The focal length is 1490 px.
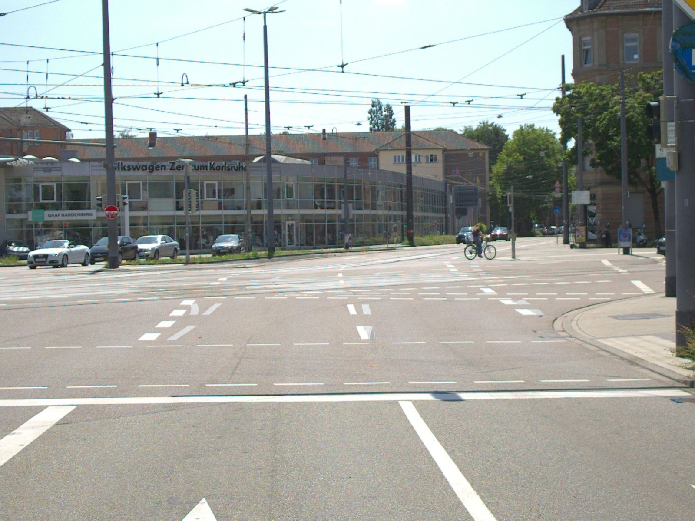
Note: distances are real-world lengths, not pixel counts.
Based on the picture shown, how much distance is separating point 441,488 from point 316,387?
20.5ft

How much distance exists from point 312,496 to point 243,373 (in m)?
7.93

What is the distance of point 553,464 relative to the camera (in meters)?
10.2

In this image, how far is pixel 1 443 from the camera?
1100cm

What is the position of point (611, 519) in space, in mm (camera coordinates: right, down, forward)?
(1456, 1418, 8236)

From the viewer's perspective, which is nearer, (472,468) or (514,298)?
(472,468)

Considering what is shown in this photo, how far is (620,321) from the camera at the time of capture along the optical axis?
2557 cm

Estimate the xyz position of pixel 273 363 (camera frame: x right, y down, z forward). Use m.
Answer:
(-0.91, 1.25, 18.22)

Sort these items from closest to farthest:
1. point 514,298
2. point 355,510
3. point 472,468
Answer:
point 355,510 < point 472,468 < point 514,298

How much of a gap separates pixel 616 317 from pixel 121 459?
17.8 meters

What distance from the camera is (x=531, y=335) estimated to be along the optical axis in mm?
23461

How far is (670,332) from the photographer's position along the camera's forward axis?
22.8 metres

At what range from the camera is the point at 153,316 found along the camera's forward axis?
90.6 feet

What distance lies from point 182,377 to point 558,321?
11.8 m

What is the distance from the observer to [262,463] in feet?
33.4

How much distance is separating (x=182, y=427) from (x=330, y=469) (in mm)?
2558

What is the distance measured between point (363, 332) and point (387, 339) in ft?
4.82

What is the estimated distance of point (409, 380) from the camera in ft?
52.3

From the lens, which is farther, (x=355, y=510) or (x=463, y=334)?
(x=463, y=334)

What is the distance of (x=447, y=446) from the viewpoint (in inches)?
435

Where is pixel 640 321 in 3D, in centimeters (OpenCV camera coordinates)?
(494, 102, 2520)

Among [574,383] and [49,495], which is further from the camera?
[574,383]

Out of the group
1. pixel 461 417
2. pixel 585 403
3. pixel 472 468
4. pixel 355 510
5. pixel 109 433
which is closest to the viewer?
pixel 355 510
